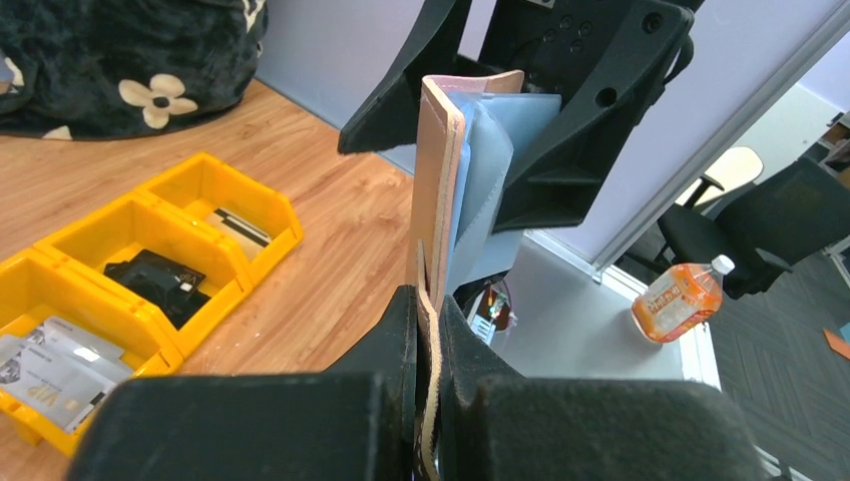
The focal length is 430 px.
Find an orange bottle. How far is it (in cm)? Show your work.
Location: (680, 301)
Opposite edges: (640, 329), (731, 261)
Span in the image = sqrt((731 - 640)^2 + (329 - 261)^2) = 114 px
Actual span: about 20.0 cm
Distance = focal length * actual span / span in the image = 430 * 20.0 / 114 = 75.4 cm
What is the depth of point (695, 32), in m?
0.669
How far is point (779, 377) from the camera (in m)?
2.433
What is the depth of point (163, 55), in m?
0.612
